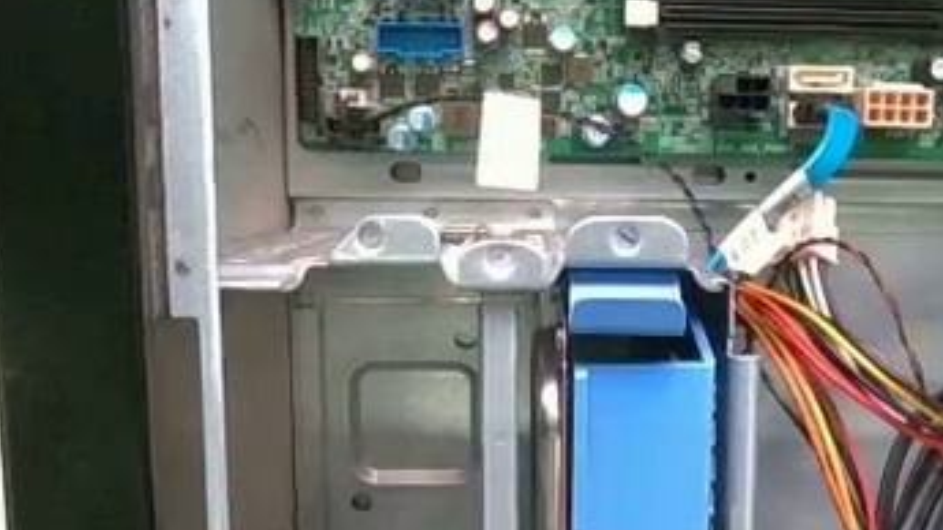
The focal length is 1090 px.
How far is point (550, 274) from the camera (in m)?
0.158
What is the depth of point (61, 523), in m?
0.143
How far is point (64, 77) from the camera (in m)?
0.135
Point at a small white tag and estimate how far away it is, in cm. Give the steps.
Location: (507, 151)
Endpoints: (508, 94), (508, 189)
Size in pixels = 189 - 94 = 95 px
Physical size ≈ 2.2 cm
Distance from the camera = focal length × physical size / size in pixels = 1090 × 2.2 / 95 = 25.2 cm
